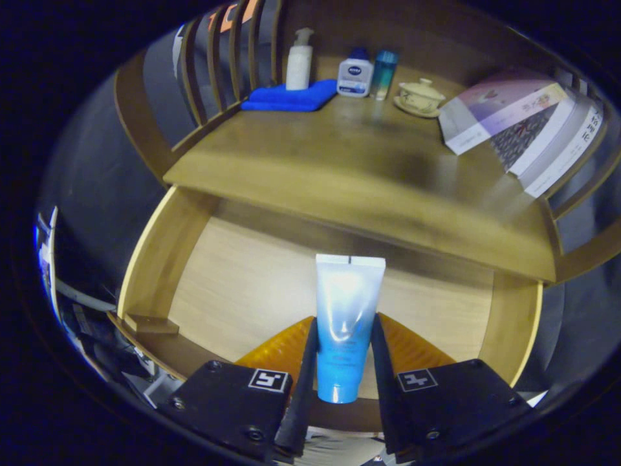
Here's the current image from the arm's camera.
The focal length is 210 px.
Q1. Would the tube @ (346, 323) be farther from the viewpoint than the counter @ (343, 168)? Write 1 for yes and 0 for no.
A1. 0

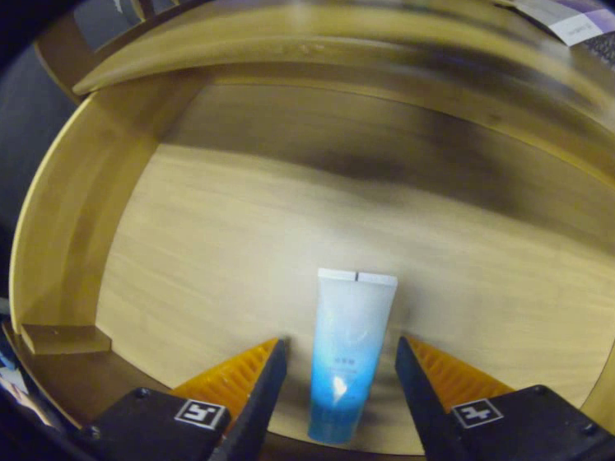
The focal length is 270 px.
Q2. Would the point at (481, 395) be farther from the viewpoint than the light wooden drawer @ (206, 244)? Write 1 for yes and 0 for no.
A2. 0

